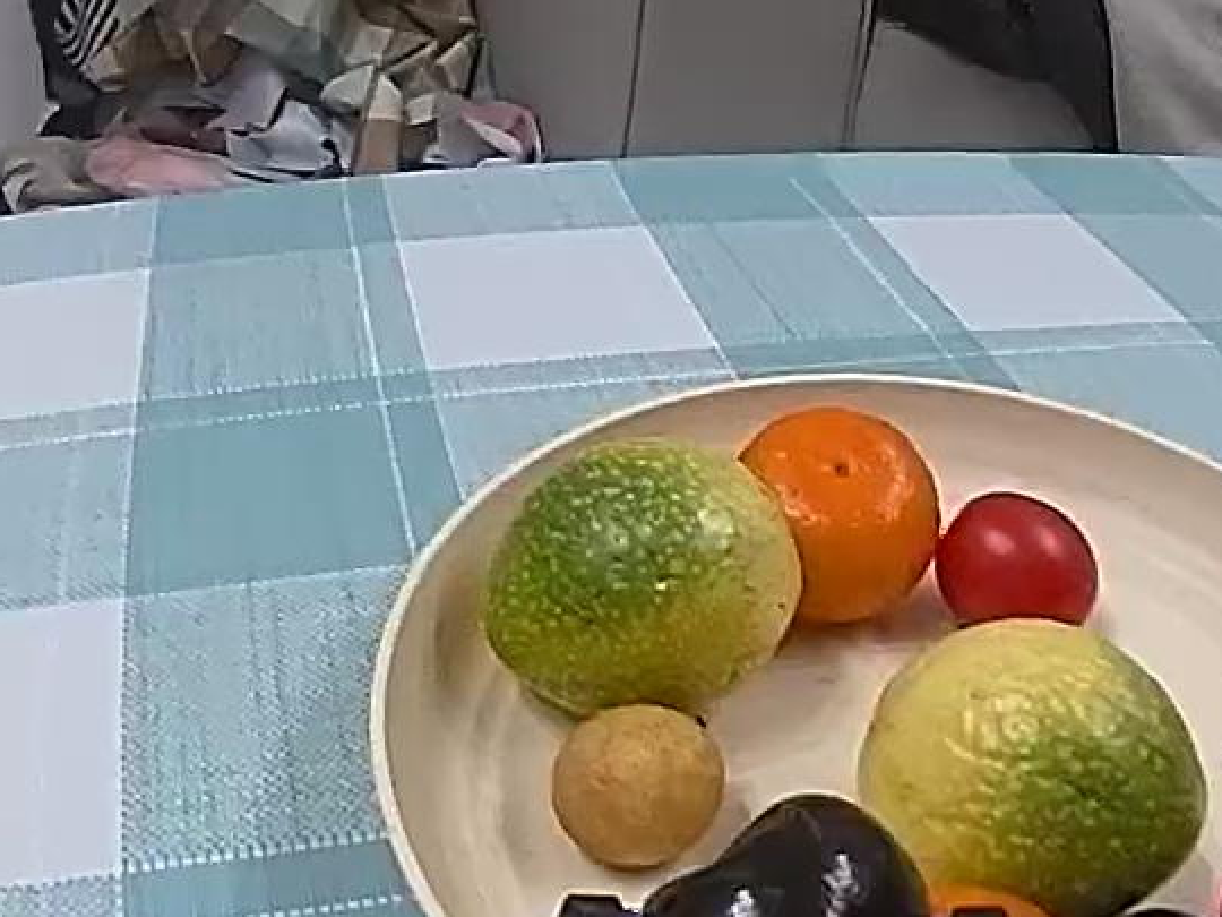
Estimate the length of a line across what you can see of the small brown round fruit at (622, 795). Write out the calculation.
True size ≈ 2.6 cm
Opposite edges: (575, 843), (695, 723)
Size in the image = √((695 − 575)² + (843 − 723)²) = 170 px
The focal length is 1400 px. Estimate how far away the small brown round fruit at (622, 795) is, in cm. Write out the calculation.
Distance from the camera = focal length × true size / size in the image = 1400 × 2.6 / 170 = 21.4 cm
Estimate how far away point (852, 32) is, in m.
0.977
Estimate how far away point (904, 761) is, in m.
0.199
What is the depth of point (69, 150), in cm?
123.2
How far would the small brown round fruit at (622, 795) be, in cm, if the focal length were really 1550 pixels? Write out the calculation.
Distance from the camera = focal length × true size / size in the image = 1550 × 2.6 / 170 = 23.7 cm
